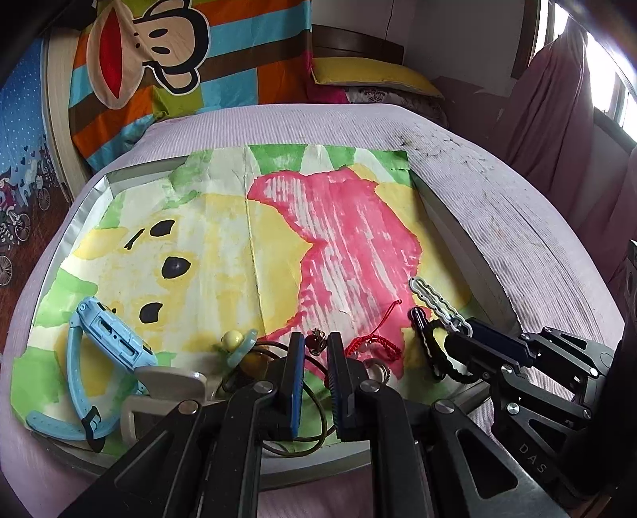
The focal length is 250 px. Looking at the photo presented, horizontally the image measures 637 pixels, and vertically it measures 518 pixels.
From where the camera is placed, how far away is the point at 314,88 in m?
0.84

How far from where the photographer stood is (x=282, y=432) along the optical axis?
6.6 cm

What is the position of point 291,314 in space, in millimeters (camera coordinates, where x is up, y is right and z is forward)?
(-23, -15, 154)

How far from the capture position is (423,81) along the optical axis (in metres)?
0.85

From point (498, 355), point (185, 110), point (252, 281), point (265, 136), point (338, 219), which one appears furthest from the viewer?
point (185, 110)

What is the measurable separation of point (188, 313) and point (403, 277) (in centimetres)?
16.2

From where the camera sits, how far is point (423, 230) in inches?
8.88

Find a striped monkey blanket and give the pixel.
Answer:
[179,60]

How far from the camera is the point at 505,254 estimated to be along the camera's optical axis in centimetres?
20.9

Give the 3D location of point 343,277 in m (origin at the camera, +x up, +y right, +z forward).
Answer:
(0.000, 0.021, 0.180)

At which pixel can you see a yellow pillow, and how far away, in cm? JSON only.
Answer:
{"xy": [370, 76], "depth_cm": 79.6}

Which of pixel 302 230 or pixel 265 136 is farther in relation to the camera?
pixel 265 136

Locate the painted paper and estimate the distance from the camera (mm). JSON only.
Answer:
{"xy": [319, 223], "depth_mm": 208}

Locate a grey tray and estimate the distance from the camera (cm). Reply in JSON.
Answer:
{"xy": [448, 225], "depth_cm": 21.6}

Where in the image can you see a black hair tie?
[434, 357]

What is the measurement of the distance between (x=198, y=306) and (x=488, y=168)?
46.1 centimetres

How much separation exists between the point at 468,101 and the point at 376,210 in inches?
48.52

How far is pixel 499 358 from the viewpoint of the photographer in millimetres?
102

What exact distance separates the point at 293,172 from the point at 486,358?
8.71 inches

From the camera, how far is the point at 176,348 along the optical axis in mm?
124

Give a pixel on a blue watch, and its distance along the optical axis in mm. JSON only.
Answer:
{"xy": [108, 339], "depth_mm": 80}

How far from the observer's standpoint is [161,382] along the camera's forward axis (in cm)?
7.9

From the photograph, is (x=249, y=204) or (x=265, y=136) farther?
(x=265, y=136)
